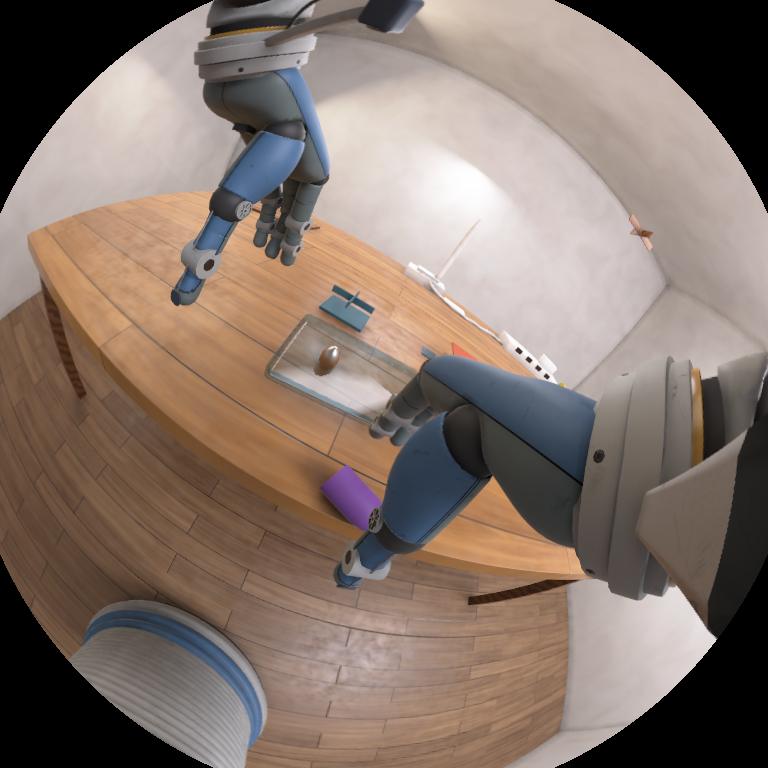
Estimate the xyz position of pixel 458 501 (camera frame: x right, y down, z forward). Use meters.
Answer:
(0.036, 0.058, 0.111)

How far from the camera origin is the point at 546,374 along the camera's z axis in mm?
1278

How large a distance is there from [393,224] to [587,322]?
2173 mm

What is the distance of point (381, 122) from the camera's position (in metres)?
1.32

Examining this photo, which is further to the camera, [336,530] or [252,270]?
[252,270]

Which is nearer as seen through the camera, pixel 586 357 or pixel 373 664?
pixel 373 664

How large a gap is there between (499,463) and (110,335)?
18.65 inches

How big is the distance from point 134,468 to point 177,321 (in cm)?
82.0

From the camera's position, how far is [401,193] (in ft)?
5.65

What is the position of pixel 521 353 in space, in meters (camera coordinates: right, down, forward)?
(0.755, -0.167, 1.244)

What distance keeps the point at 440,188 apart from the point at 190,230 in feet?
6.40

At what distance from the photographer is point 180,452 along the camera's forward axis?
0.77 meters

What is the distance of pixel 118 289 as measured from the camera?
0.25 metres

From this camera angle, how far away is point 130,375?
0.21 m

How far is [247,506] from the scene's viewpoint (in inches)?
31.85

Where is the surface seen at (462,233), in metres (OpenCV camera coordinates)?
(0.674, -1.293, 1.840)

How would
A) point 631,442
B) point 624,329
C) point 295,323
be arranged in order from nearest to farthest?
point 631,442 → point 295,323 → point 624,329

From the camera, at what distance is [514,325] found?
87.51 inches

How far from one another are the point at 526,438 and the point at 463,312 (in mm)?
1272

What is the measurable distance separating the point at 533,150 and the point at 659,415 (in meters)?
2.60

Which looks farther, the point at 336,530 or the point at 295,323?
the point at 295,323

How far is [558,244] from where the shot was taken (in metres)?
1.66

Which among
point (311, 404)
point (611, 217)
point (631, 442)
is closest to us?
point (631, 442)
